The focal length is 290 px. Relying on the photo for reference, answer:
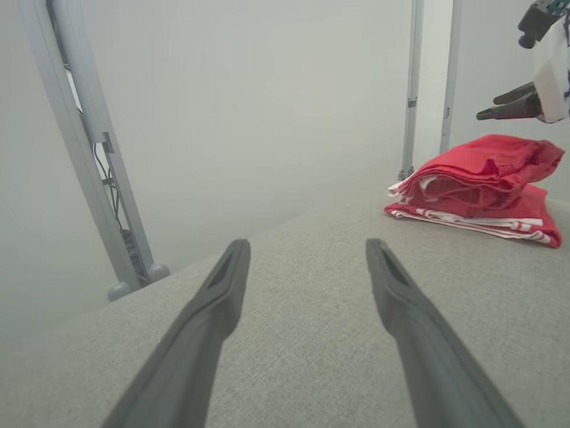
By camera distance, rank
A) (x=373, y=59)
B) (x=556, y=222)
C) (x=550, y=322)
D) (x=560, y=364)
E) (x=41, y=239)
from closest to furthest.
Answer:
(x=560, y=364) < (x=550, y=322) < (x=556, y=222) < (x=41, y=239) < (x=373, y=59)

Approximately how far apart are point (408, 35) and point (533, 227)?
0.98 meters

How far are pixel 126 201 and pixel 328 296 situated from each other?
0.47 meters

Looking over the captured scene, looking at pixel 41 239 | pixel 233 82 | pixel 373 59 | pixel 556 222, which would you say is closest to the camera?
pixel 556 222

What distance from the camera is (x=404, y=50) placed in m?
1.01

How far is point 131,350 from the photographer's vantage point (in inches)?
8.45

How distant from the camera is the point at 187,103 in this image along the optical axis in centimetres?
59.3

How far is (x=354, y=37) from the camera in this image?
83.9 centimetres

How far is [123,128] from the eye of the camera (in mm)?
536

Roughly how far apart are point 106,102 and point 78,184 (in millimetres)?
144

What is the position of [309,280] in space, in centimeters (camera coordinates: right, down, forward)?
(2.2, 6.2, 26.6)

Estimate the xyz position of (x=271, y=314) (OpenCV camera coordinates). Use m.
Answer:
(-0.011, 0.079, 0.228)

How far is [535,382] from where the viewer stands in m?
0.14

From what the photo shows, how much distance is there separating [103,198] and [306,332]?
48.7 centimetres

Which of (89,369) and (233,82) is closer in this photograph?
(89,369)

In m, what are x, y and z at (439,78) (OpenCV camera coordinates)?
(0.575, -0.505, 1.047)

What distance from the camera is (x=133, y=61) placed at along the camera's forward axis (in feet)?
1.71

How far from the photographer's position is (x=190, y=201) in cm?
64.2

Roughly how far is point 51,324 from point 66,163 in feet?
0.91

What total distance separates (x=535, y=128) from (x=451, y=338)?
3.664 ft

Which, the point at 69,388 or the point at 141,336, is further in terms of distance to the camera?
the point at 141,336

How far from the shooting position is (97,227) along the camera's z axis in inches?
21.13

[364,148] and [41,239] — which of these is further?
[364,148]
